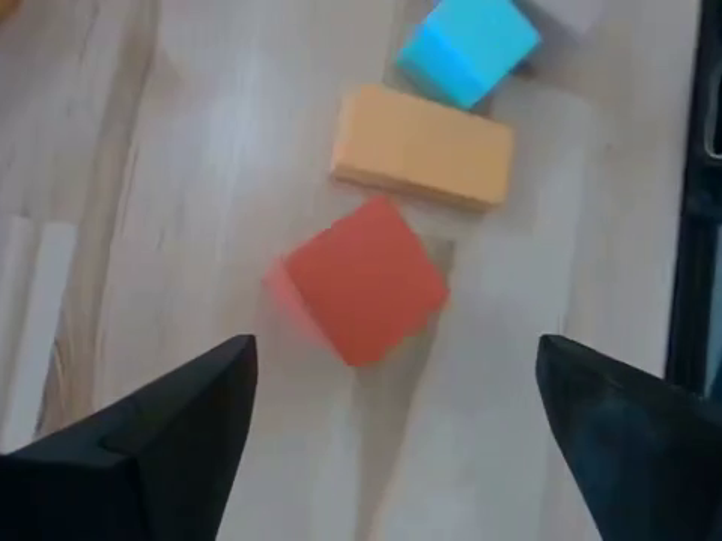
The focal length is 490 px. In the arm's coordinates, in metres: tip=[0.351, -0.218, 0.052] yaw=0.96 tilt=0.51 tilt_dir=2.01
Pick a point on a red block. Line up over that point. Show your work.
Red block: at (363, 281)
Where the gripper would land: (342, 345)
Error right in the picture ≈ -0.009 m (measured in the arm's xy plane; from this camera angle, the point appears right of the landing spot)
Error up in the picture ≈ 0.017 m
Picture right, in the arm's axes = (cos(yaw), sin(yaw)) = (cos(0.96), sin(0.96)) = (0.574, 0.819)
Picture up, in the arm's axes = (-sin(yaw), cos(yaw)) = (-0.819, 0.574)
Move = error right × picture right + error up × picture up = -0.009 × (0.574, 0.819) + 0.017 × (-0.819, 0.574) = (-0.019, 0.002) m
New position = tip + move = (0.351, -0.218) + (-0.019, 0.002) = (0.332, -0.216) m
Length of the move = √((-0.019)² + 0.002²) = 0.019 m
Lined up before the move (within 0.02 m)? 0.019 < 0.02, so yes
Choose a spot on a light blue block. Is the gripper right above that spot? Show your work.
Light blue block: at (467, 44)
Where the gripper would land: (342, 345)
Error right in the picture ≈ 0.031 m
Error up in the picture ≈ 0.092 m
Picture right, in the arm's axes = (cos(yaw), sin(yaw)) = (cos(0.96), sin(0.96)) = (0.574, 0.819)
Picture up, in the arm's axes = (-sin(yaw), cos(yaw)) = (-0.819, 0.574)
Move = error right × picture right + error up × picture up = 0.031 × (0.574, 0.819) + 0.092 × (-0.819, 0.574) = (-0.058, 0.078) m
New position = tip + move = (0.351, -0.218) + (-0.058, 0.078) = (0.293, -0.140) m
Length of the move = √((-0.058)² + 0.078²) = 0.097 m
Lined up (within 0.02 m)? 0.097 ≥ 0.02, so no
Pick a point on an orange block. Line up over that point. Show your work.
Orange block: at (423, 146)
Where the gripper would land: (342, 345)
Error right in the picture ≈ 0.023 m
Error up in the picture ≈ 0.065 m
Picture right, in the arm's axes = (cos(yaw), sin(yaw)) = (cos(0.96), sin(0.96)) = (0.574, 0.819)
Picture up, in the arm's axes = (-sin(yaw), cos(yaw)) = (-0.819, 0.574)
Move = error right × picture right + error up × picture up = 0.023 × (0.574, 0.819) + 0.065 × (-0.819, 0.574) = (-0.040, 0.056) m
New position = tip + move = (0.351, -0.218) + (-0.040, 0.056) = (0.311, -0.162) m
Length of the move = √((-0.040)² + 0.056²) = 0.069 m
Lined up before the move (within 0.02 m)? 0.069 ≥ 0.02, so no
